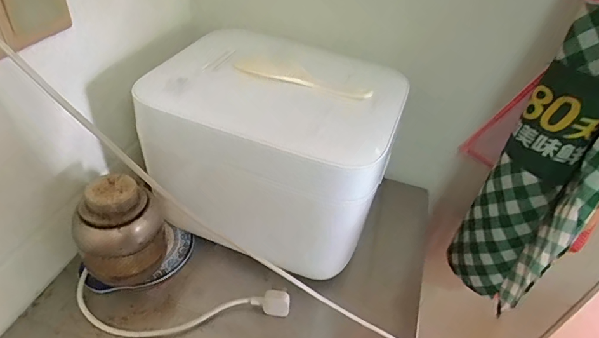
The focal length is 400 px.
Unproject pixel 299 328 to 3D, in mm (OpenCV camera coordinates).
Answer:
(0, 214, 540)

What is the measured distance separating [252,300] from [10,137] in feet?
1.13

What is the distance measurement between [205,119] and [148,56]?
0.29m

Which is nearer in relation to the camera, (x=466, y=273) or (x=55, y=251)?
(x=55, y=251)

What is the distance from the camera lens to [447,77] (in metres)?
0.77

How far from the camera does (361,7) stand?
2.161 feet

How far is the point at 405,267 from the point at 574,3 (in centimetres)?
43.6

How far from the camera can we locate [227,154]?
46.9 centimetres

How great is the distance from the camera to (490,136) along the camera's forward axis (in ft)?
2.27

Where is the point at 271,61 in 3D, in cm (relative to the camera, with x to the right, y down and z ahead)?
(-3.9, -15.1, 56.8)

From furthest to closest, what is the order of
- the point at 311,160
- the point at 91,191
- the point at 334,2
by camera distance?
the point at 334,2 → the point at 91,191 → the point at 311,160

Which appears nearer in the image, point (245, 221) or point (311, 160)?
point (311, 160)

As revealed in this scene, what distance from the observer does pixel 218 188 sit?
1.677 feet

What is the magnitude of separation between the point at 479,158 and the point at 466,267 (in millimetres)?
198

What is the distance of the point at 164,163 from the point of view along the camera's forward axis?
0.52 metres

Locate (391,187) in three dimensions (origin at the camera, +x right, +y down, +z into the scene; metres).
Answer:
(0.170, 0.035, 0.744)

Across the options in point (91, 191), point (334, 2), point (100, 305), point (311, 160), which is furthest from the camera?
point (334, 2)

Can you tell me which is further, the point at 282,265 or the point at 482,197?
the point at 482,197

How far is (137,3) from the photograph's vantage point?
63.5 centimetres

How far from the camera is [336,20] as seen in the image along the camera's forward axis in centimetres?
70.1

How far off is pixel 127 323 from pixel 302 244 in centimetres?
24.6

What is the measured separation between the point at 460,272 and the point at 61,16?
72.0 cm

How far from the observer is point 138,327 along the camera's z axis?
51.7 cm
